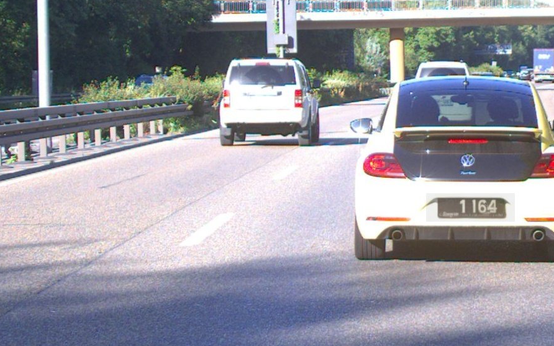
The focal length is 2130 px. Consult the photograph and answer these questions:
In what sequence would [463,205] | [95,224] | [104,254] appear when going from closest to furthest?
1. [463,205]
2. [104,254]
3. [95,224]

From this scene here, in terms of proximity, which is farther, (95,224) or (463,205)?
(95,224)

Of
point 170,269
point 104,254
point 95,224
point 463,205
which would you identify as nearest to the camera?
point 463,205

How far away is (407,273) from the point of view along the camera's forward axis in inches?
640

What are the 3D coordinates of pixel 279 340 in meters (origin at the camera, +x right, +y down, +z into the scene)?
(0.02, 0.97, 12.52)

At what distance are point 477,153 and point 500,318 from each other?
2.39 m

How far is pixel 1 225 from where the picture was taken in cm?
2154

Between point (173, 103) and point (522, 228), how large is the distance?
124ft

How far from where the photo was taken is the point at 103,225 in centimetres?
2153

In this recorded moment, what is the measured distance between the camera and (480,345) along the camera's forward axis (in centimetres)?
1213

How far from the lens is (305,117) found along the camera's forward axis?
4171 cm

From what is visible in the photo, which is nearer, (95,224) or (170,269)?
(170,269)

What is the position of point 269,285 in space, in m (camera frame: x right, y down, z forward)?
(-0.05, 0.81, 15.57)

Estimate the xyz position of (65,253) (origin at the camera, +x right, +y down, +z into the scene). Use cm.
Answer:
(-178, 68, 1802)

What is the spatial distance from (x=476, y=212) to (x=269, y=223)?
654 cm

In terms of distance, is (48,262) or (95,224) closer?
(48,262)

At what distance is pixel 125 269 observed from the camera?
16.9 meters

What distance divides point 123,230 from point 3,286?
205 inches

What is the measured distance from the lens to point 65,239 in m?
19.7

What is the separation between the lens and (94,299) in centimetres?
1447

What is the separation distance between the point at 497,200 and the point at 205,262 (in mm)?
3081

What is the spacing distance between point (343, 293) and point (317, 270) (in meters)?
1.73

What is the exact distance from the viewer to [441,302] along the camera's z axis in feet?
47.5
